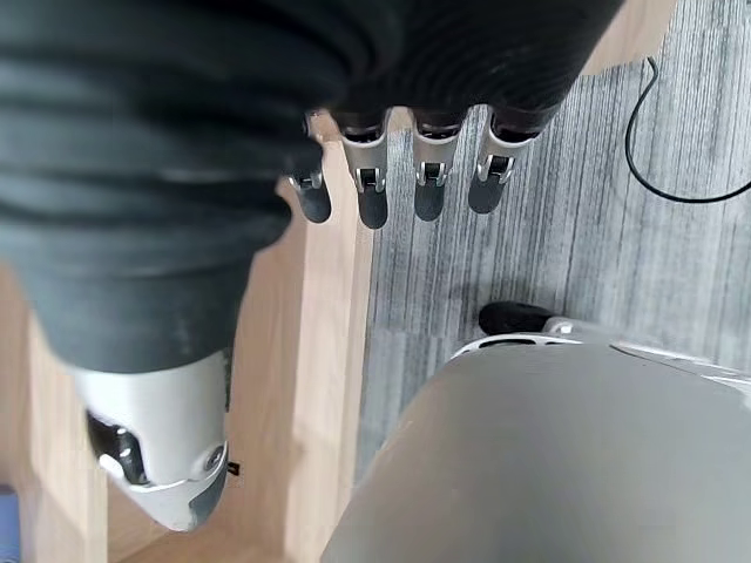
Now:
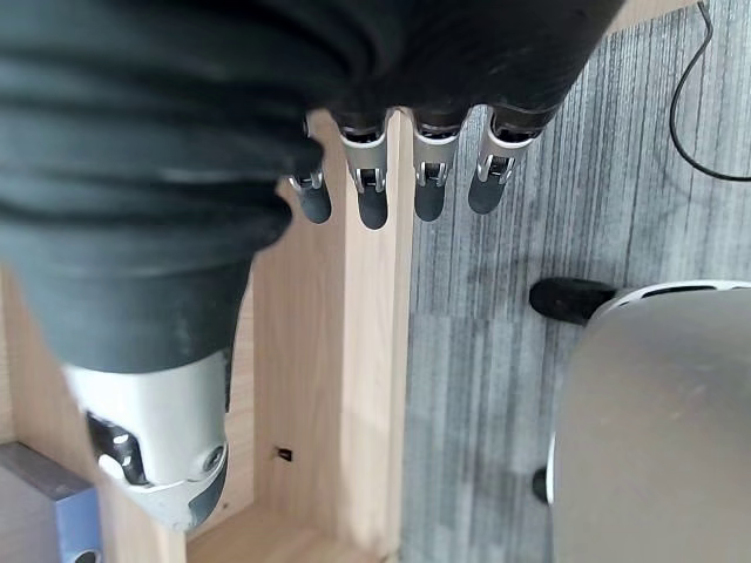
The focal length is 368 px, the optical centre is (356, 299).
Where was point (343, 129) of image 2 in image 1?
on the gripper
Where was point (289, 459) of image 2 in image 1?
[236, 473]
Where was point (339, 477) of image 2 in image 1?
[288, 492]
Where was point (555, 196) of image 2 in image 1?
[504, 226]
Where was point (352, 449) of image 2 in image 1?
[302, 463]
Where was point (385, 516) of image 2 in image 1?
[332, 532]
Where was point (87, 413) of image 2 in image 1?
on the gripper
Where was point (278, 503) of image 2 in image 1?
[223, 519]
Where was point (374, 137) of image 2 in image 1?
on the gripper
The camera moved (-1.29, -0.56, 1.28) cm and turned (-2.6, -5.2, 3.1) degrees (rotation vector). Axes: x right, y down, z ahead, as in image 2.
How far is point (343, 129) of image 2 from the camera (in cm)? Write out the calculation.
Match in image 1: it moves with the camera, so can't triangulate
Depth ≈ 11.3 cm
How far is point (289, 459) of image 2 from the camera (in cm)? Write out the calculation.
Match in image 1: (236, 473)
Lens distortion: small
Without the rotation = (236, 473) rotated by (2.6, 5.2, -3.1) degrees = (283, 454)
Parallax in x = 283 - 289 = -6 px, too small to triangulate
Depth ≈ 75.4 cm
